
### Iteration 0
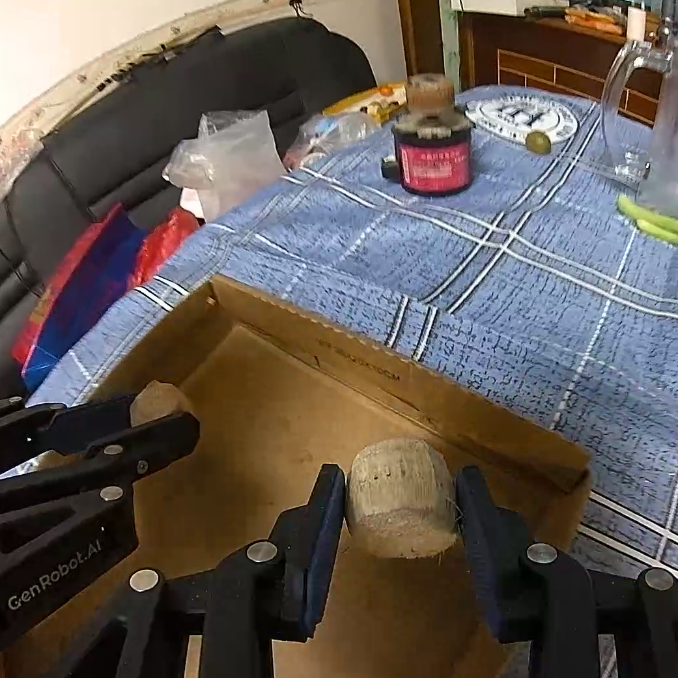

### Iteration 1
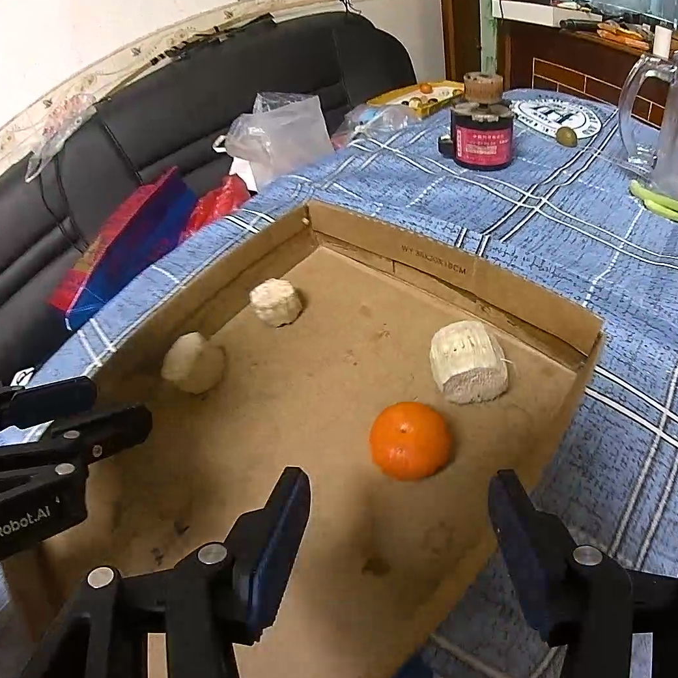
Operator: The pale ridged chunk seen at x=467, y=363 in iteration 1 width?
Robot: 3.4 centimeters
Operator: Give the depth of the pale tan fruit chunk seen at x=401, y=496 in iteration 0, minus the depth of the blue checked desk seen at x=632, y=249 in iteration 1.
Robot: -14.8 centimeters
